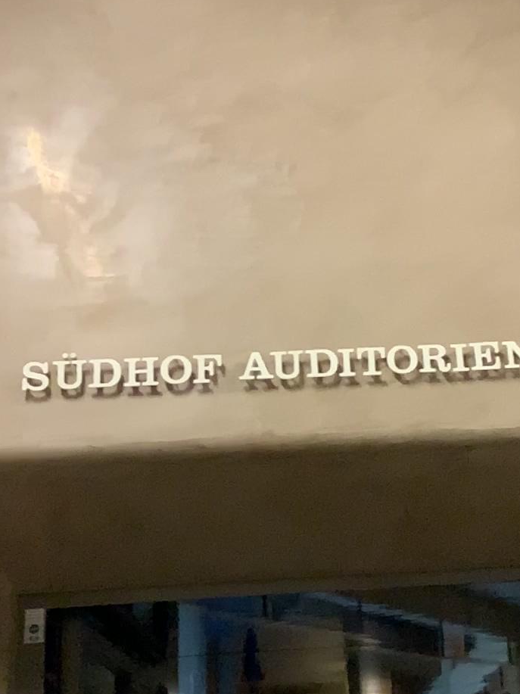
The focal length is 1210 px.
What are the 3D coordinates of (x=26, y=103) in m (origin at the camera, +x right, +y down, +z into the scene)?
(-0.60, -0.62, 3.19)

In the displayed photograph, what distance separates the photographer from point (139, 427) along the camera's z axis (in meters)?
2.80

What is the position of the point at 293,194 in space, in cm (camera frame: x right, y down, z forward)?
(8, -38, 306)

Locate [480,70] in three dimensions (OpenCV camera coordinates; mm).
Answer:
(583, -732, 3205)

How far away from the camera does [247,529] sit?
304 cm

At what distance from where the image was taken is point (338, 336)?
290 centimetres

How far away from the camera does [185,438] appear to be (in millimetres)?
2783

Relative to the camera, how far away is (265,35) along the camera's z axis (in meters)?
3.28

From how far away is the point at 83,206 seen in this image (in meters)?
3.06

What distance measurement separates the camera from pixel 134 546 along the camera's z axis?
10.1 ft

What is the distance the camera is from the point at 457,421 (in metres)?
2.80

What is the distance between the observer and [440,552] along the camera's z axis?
3.15 m
